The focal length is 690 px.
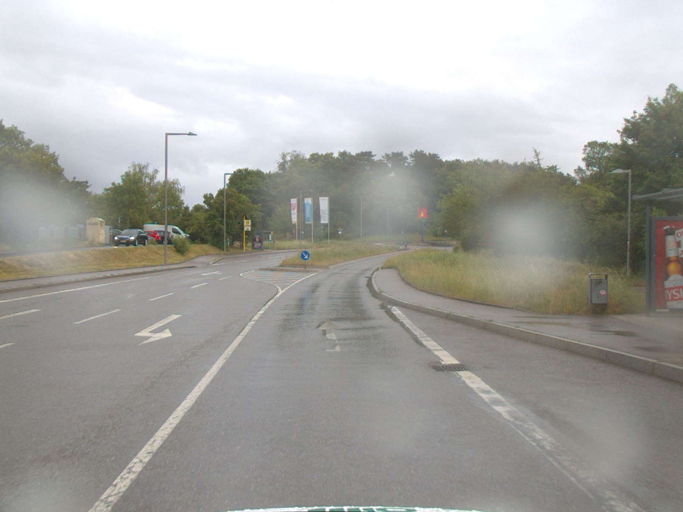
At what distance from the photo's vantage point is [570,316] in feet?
49.0

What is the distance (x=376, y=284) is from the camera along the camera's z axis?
91.9 feet

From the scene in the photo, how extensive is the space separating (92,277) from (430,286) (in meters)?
14.0

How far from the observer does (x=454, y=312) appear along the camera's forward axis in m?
15.9

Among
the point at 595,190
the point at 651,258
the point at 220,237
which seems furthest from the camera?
the point at 220,237

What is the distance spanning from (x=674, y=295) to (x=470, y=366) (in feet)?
22.4

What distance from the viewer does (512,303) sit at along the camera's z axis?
1669 cm

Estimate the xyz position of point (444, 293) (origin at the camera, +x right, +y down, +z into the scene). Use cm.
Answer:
(312, 109, 2107)

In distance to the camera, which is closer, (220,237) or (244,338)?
(244,338)

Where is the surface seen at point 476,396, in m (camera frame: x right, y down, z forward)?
(1.47, 1.46, 7.56)

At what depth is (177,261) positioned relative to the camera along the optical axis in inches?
1856

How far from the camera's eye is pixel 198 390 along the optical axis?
7.55 metres

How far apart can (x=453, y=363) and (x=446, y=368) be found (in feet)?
1.76

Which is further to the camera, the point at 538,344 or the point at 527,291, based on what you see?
the point at 527,291

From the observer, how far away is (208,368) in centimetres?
914

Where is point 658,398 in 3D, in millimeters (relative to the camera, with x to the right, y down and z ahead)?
(3358, 1443, 7388)

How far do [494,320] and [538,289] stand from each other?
3.09 meters

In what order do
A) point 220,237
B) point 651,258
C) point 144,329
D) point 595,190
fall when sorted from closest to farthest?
point 144,329 < point 651,258 < point 595,190 < point 220,237

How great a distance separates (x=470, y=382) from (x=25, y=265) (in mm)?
25376

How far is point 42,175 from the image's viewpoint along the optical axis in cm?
4755

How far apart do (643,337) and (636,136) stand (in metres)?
26.0

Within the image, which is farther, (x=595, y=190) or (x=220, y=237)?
(x=220, y=237)

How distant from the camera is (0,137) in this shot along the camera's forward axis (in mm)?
59189
